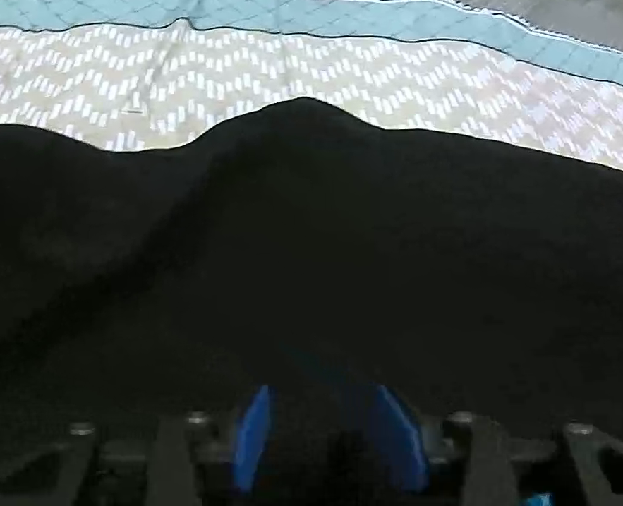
- closer to viewer the spot at pixel x=20, y=392 vs the patterned bedspread at x=248, y=83: The spot at pixel x=20, y=392.
- the spot at pixel x=203, y=93 depth (from camera): 13.2 inches.
- the spot at pixel x=607, y=240 distance from viewpoint: 11.3 inches.
- the spot at pixel x=195, y=1 z-depth: 16.2 inches.
- sensor-to-spot at pixel x=61, y=283 distance: 8.0 inches.
- more distant of the spot at pixel x=204, y=114 / the spot at pixel x=488, y=276: The spot at pixel x=204, y=114.
- estimated 3D distance, the spot at pixel x=20, y=392 to the patterned bedspread at x=248, y=83: 9.9 inches.
